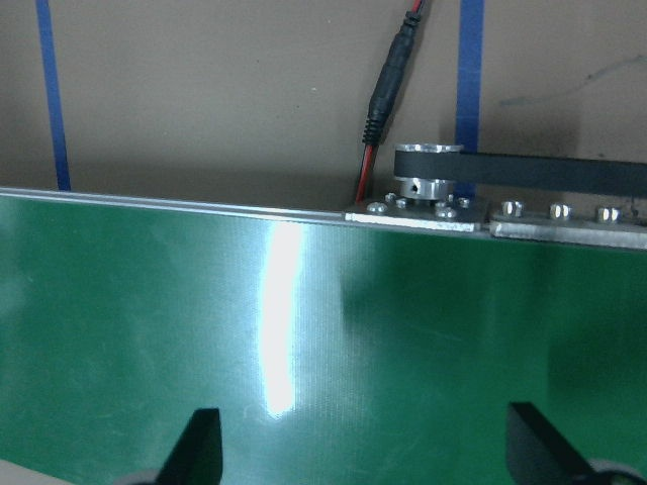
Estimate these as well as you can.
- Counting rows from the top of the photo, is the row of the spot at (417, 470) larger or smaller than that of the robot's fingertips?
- Larger
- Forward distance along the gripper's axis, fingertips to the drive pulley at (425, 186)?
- 3.2 cm
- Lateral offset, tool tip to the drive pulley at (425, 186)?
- Right: 2.7 cm
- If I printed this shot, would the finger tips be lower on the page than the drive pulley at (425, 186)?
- Yes
